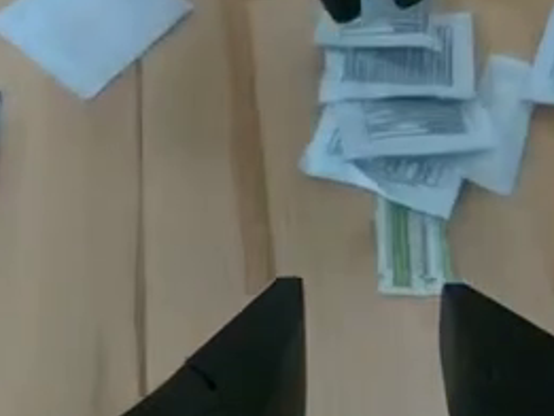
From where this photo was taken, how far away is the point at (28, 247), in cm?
The depth is 24.0 cm.
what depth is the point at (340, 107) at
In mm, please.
It's roughly 248 mm from the lens.
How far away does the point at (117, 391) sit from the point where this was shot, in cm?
About 21.5 cm.
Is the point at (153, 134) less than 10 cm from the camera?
no
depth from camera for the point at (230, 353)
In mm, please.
The depth is 80 mm.
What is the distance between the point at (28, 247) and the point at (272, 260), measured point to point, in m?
About 0.084 m.
